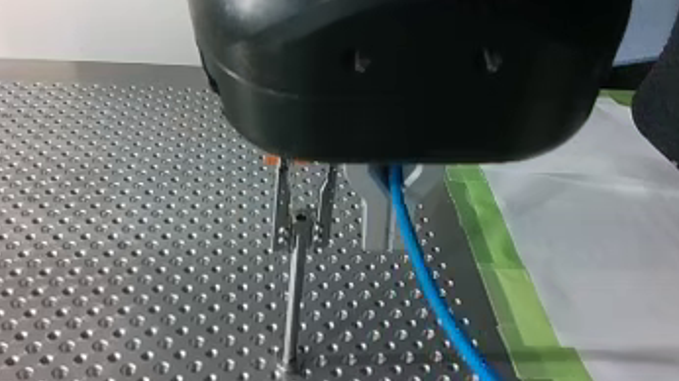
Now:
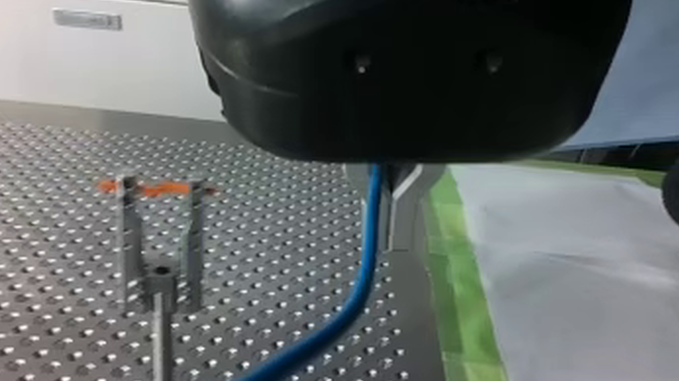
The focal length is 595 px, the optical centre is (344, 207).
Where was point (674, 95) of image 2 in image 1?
[639, 19]
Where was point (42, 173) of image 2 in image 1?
[91, 132]
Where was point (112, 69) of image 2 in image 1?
[93, 14]
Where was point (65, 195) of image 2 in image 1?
[121, 151]
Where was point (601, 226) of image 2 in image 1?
[584, 145]
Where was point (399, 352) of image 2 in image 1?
[442, 265]
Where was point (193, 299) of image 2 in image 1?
[325, 236]
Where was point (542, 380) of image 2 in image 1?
[557, 277]
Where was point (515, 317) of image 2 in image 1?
[527, 229]
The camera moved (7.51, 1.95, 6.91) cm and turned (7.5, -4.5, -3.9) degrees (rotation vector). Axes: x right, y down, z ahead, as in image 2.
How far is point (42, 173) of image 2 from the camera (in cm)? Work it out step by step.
Same point in image 1: (91, 132)
Lens distortion: small
With the camera's turn undone = (91, 132) rotated by (-7.5, 4.5, 3.9) degrees = (149, 196)
Parallax in x = 149 - 42 = 107 px
Pixels from centre = 149 - 344 = -195 px
Depth = (focal length * move right - pixels from centre * move ahead) / parallax = (595 * 7.51 - (-195) * 6.91) / 107 = (4468.45 - (-1347.45)) / 107 = 5815.9 / 107 = 54.4 cm
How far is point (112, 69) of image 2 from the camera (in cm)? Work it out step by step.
Same point in image 1: (93, 14)
Lens distortion: small
With the camera's turn undone = (93, 14) rotated by (-7.5, 4.5, 3.9) degrees = (164, 87)
Parallax in x = 164 - 112 = 52 px
Pixels from centre = 164 - 344 = -180 px
Depth = (focal length * move right - pixels from centre * move ahead) / parallax = (595 * 7.51 - (-180) * 6.91) / 52 = (4468.45 - (-1243.8)) / 52 = 5712.25 / 52 = 109.9 cm
